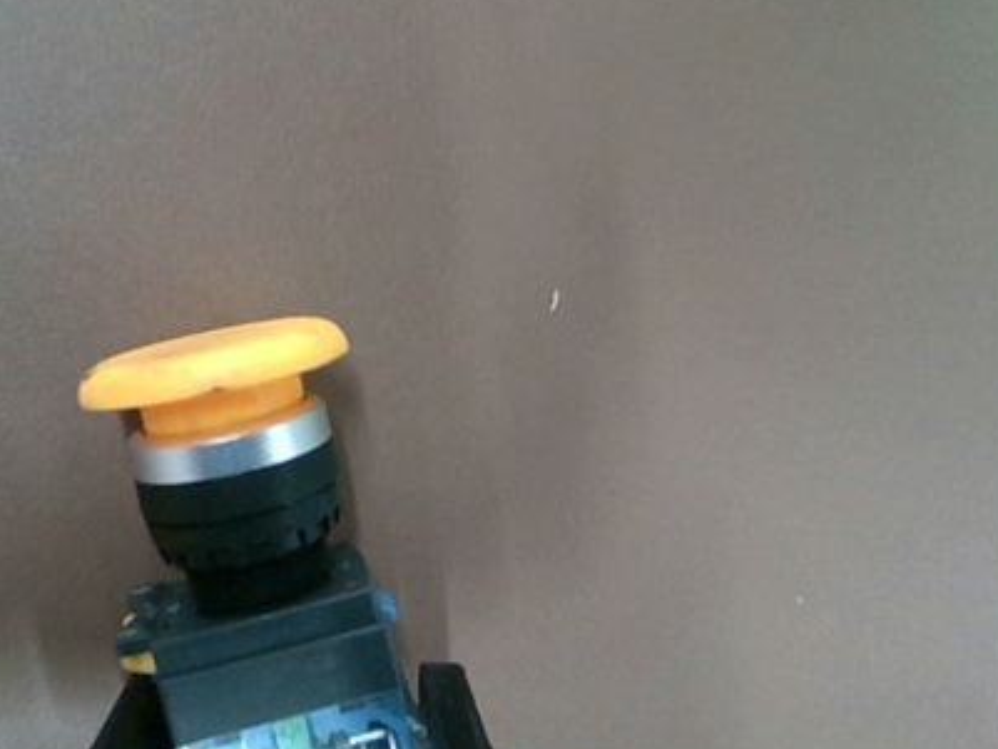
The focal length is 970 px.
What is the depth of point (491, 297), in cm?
16.9
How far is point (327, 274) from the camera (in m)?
0.162
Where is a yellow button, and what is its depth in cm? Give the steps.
Position in the image: (220, 372)
Edge pixels: (95, 410), (343, 355)
Size in pixels = √((343 - 95)² + (410 - 355)²) = 254 px
Physical size ≈ 3.5 cm
Distance = focal length · physical size / size in pixels = 970 · 3.5 / 254 = 13.4 cm
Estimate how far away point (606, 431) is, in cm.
17.4
